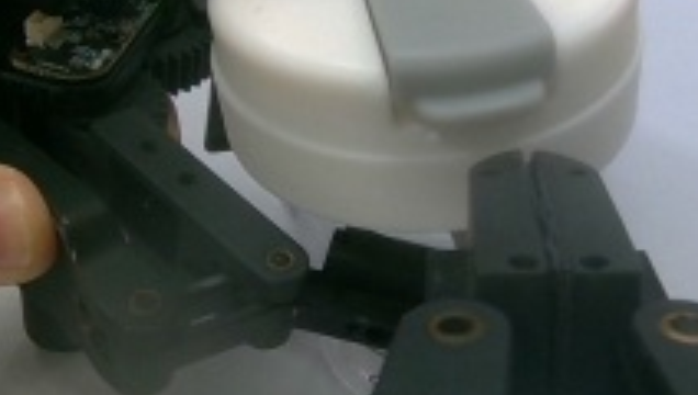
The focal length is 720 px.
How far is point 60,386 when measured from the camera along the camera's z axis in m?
0.211

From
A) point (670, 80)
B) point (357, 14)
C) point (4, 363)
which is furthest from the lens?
point (670, 80)

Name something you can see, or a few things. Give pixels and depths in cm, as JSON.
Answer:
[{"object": "grey strap", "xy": [439, 4], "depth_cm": 9.4}]

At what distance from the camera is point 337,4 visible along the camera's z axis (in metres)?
0.109

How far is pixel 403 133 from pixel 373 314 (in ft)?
0.107

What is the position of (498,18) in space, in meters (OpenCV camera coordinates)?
(0.020, -0.023, 0.090)

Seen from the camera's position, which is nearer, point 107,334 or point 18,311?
point 107,334

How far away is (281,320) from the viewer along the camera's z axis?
124 mm

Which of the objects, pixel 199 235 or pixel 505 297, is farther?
pixel 199 235

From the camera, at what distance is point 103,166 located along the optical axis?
132 mm

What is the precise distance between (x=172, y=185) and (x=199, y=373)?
0.097 meters

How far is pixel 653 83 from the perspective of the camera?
279 mm

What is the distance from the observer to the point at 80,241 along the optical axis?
0.113 metres

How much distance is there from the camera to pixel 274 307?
4.75 inches

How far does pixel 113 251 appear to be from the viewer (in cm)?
11.5

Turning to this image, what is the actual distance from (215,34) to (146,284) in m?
0.043

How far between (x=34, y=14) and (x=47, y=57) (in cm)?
1.1

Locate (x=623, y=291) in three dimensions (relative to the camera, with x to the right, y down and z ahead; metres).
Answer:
(0.030, 0.010, 0.074)
